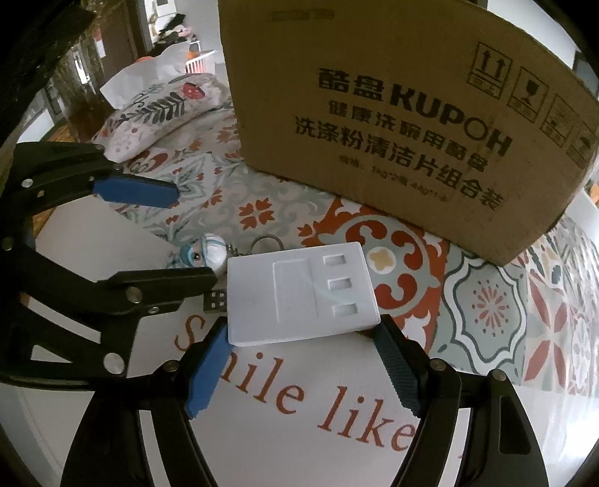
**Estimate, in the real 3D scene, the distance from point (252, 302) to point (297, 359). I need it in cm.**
3.8 cm

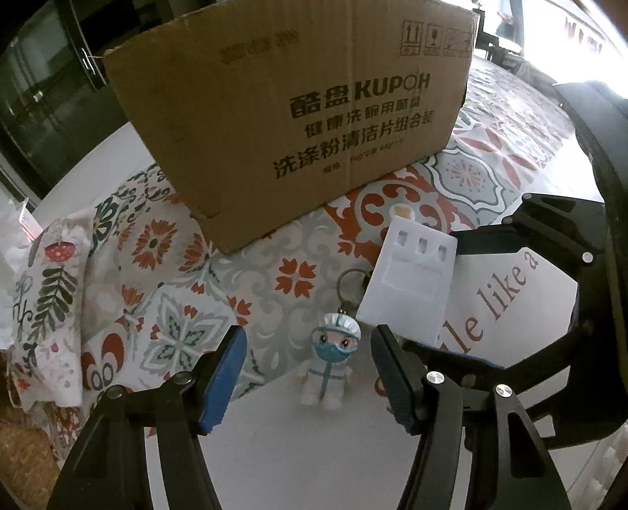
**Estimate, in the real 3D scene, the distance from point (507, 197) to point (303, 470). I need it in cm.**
27.3 cm

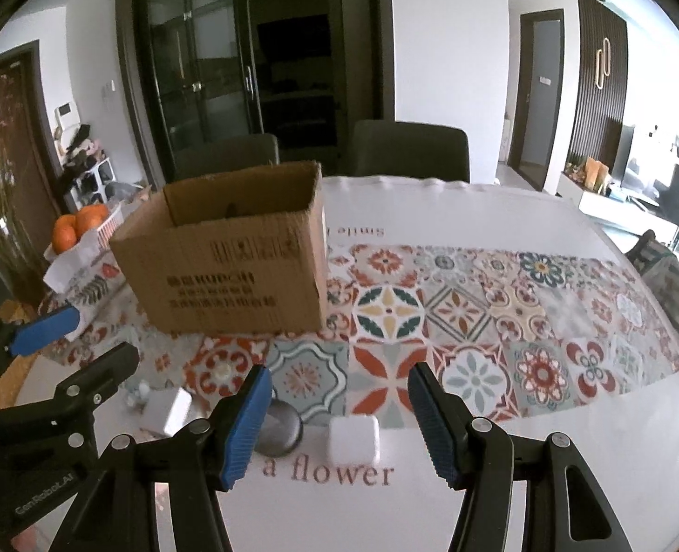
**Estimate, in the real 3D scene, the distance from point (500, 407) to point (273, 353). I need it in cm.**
25.4 cm

